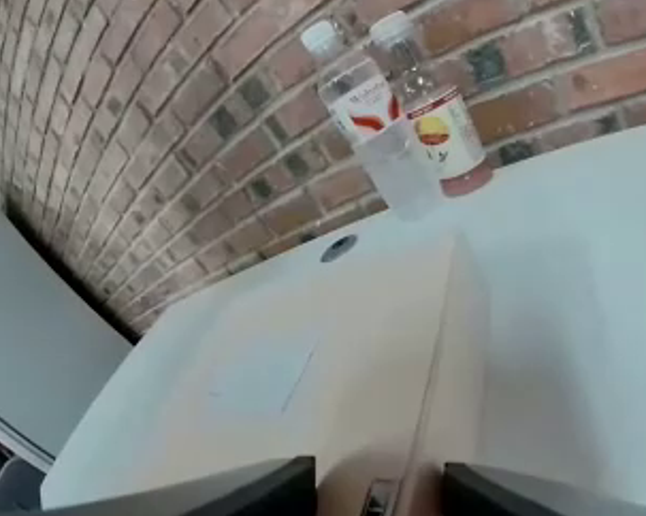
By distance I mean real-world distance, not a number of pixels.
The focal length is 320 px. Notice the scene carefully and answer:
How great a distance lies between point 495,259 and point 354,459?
0.194 m

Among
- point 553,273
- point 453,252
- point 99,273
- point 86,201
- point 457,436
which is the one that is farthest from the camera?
point 99,273

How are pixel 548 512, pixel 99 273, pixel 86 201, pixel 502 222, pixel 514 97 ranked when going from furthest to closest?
pixel 99 273, pixel 86 201, pixel 514 97, pixel 502 222, pixel 548 512

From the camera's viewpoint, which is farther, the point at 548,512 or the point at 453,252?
the point at 453,252

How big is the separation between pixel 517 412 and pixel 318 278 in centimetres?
14.0

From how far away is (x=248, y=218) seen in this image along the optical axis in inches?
23.52

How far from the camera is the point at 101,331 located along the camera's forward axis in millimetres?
1068

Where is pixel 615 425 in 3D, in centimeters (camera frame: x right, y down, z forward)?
(12.6, 7.0, 9.3)

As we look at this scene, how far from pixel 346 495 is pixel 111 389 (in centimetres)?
84.4

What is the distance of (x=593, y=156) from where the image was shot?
250mm

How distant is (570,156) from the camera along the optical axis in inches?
10.88

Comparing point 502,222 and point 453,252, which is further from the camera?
point 502,222

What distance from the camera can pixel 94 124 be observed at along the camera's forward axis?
0.602 meters

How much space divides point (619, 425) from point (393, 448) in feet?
0.346

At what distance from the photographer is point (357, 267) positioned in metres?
0.187

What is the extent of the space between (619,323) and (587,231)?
0.090m

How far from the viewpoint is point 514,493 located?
63mm

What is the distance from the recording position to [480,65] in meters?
0.309

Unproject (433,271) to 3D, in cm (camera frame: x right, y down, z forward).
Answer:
(5.2, 0.6, 14.7)

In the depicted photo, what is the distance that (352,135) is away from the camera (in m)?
0.327

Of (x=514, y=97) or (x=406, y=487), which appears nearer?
(x=406, y=487)

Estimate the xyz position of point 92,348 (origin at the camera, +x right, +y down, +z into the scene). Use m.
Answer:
(-0.832, 0.294, 1.026)

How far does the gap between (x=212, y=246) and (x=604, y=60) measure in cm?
71.5
